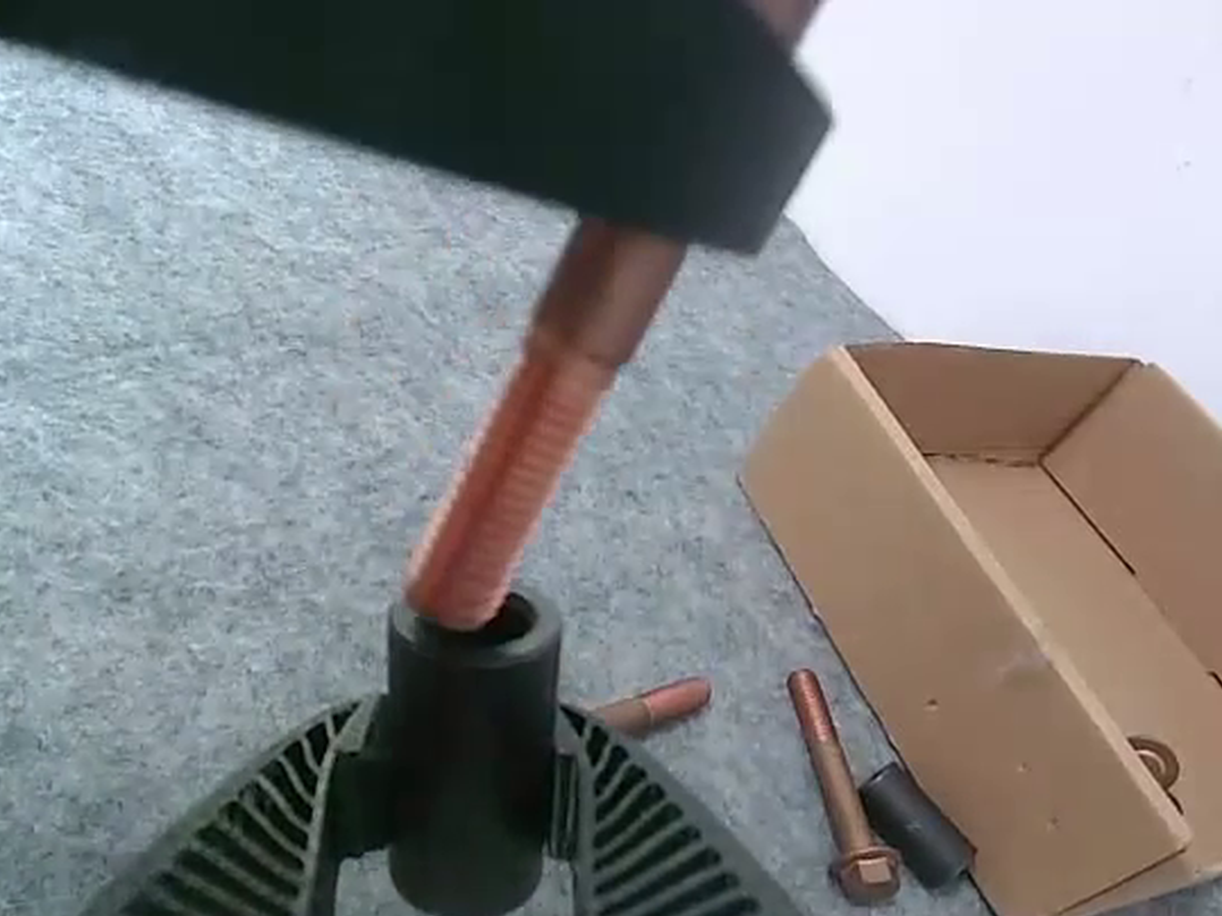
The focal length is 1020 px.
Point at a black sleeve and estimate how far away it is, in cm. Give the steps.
Position in the image: (472, 760)
Opposite edges: (364, 744), (554, 761)
Apparent size = √((554 − 364)² + (761 − 744)²) = 191 px
Real size ≈ 2.2 cm
Depth = focal length × real size / apparent size = 1020 × 2.2 / 191 = 11.7 cm
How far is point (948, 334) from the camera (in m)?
0.502
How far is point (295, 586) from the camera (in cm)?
29.5
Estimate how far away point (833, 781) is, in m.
0.308
